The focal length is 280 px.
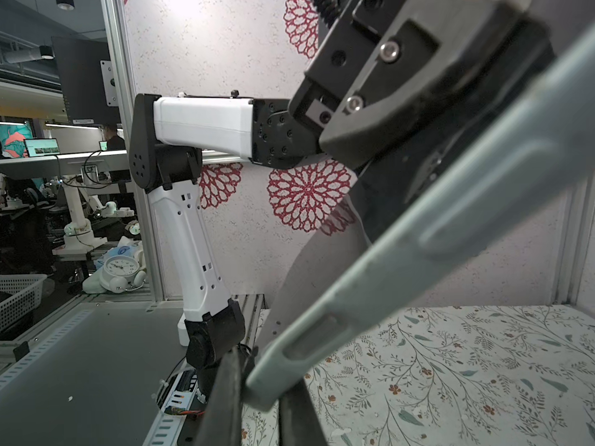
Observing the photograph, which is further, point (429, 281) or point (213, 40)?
point (213, 40)

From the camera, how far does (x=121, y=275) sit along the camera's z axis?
0.797 m

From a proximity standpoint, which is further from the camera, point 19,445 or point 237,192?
point 237,192

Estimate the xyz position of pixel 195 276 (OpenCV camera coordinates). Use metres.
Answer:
(-0.152, 0.072, 0.397)

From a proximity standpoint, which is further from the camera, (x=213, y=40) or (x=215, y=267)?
(x=213, y=40)

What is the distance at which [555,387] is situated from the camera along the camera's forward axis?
0.503 m

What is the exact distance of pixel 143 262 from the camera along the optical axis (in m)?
0.910

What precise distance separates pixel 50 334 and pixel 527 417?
0.943m

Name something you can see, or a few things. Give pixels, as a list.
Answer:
- phone case (472, 195)

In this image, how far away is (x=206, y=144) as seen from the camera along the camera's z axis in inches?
12.41

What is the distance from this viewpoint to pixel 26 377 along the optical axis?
1.616 ft

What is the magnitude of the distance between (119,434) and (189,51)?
2.319ft

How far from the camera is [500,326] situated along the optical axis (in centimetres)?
64.7

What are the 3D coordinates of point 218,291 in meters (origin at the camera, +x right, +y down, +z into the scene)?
(-0.122, 0.098, 0.418)

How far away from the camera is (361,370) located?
20.77 inches

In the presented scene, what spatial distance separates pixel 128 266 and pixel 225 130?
0.760m

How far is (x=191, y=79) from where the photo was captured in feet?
2.076

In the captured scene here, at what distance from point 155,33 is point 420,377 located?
33.65 inches
